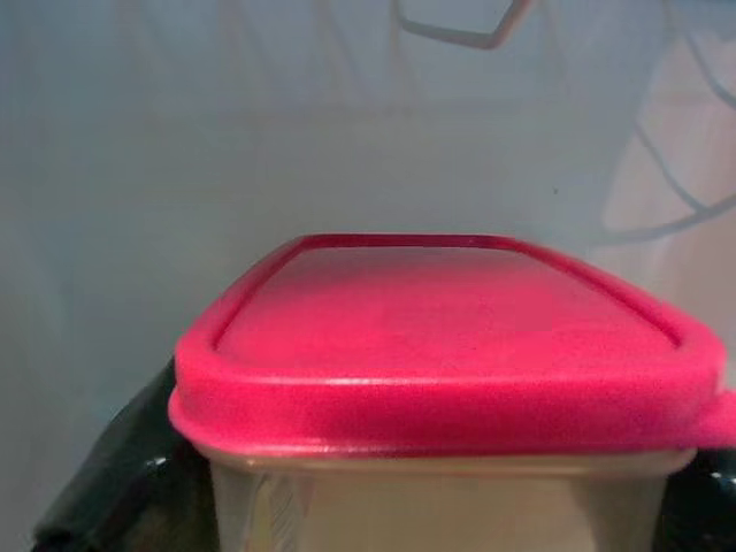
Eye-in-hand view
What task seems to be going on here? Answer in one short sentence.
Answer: The camera seems to be approaching a food storage container, perhaps to pick it up.
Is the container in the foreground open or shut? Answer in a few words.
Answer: It is shut
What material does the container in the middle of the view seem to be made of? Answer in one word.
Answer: Plastic
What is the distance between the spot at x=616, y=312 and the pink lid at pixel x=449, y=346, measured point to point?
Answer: 39 mm
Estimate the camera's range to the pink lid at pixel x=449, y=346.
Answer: 59 mm
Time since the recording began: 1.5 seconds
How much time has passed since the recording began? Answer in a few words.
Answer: 1.5 seconds
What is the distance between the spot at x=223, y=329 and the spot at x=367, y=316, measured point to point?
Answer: 20 mm
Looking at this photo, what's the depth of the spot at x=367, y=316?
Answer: 65 mm
